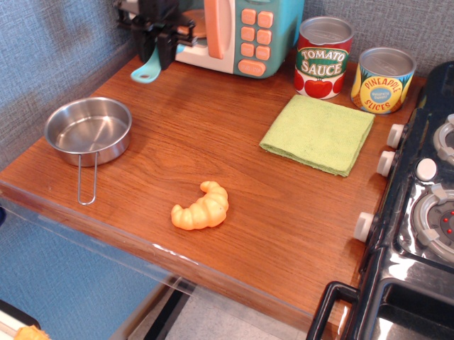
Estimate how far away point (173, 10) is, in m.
0.50
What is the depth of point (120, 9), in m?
0.50
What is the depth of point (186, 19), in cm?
48.5
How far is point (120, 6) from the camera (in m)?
0.50
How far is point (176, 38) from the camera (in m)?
0.50
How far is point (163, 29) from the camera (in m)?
0.50
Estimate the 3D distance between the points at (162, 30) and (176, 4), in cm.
3.4
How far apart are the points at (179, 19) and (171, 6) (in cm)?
2.2
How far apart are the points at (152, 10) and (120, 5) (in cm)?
5.1
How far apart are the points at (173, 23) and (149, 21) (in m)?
0.03
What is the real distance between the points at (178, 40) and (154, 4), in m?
0.05
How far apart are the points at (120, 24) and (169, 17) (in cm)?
6.9
